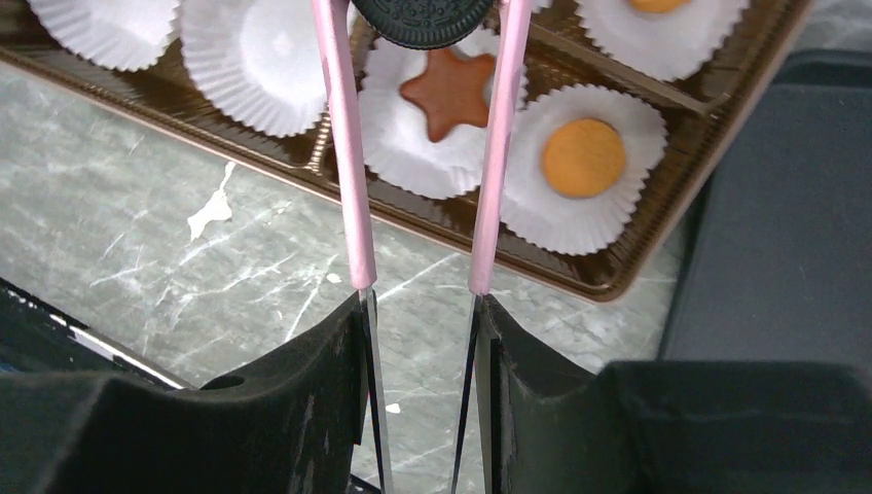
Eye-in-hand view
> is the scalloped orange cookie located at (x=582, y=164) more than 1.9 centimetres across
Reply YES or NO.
YES
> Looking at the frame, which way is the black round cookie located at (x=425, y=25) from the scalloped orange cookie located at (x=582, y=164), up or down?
up
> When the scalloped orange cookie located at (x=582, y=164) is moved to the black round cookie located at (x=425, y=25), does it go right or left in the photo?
left
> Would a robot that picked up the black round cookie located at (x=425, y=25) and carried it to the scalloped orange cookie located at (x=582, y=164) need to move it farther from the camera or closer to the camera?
farther
